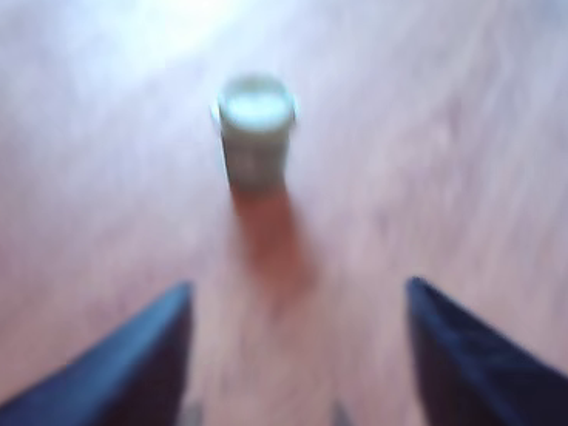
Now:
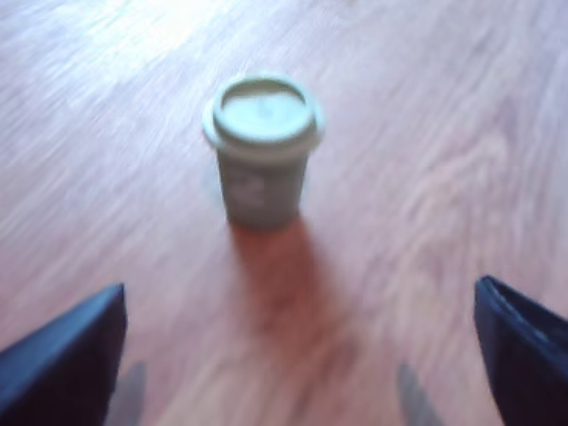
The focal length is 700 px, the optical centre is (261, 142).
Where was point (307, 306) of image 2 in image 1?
[285, 248]
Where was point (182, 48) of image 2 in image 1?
[198, 50]
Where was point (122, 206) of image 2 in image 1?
[150, 173]
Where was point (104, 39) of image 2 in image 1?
[135, 41]
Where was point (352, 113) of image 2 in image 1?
[331, 106]
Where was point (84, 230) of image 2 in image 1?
[121, 190]
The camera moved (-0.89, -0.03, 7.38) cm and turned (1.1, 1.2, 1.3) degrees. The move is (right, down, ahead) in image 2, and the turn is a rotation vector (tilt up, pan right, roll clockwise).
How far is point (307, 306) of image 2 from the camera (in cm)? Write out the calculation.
Match in image 1: (285, 248)
Lens distortion: small
With the camera's turn undone = (285, 248) rotated by (-1.1, -1.2, -1.3) degrees = (273, 261)
Shift in y = 261 - 306 = -45 px
Pixels from centre = 261 - 142 = 119 px
Depth = (focal length × move down - pixels from centre × move ahead) / shift = (700 × (-0.03) - 119 × 7.38) / (-45) = (-21 - 878.22) / (-45) = -899.22 / (-45) = 20.0 cm
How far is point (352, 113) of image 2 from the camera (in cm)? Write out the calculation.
Match in image 1: (331, 106)
Lens distortion: small
With the camera's turn undone = (331, 106) rotated by (-1.1, -1.2, -1.3) degrees = (315, 118)
Shift in x = 315 - 352 = -37 px
Pixels from centre = 315 - 261 = 54 px
Depth = (focal length × move right - pixels from centre × move ahead) / shift = (700 × (-0.89) - 54 × 7.38) / (-37) = (-623 - 398.52) / (-37) = -1021.52 / (-37) = 27.6 cm
